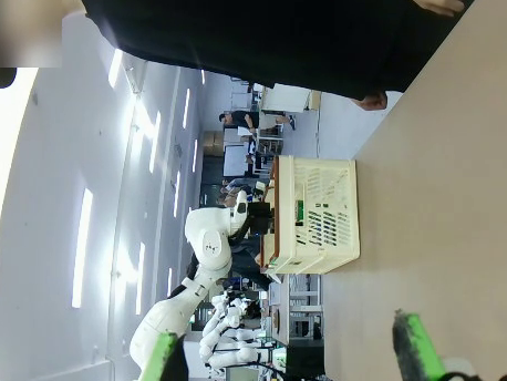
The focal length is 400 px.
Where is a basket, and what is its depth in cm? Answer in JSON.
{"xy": [318, 202], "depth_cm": 85.8}
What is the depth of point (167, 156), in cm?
449.5
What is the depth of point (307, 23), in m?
0.574
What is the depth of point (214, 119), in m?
4.765
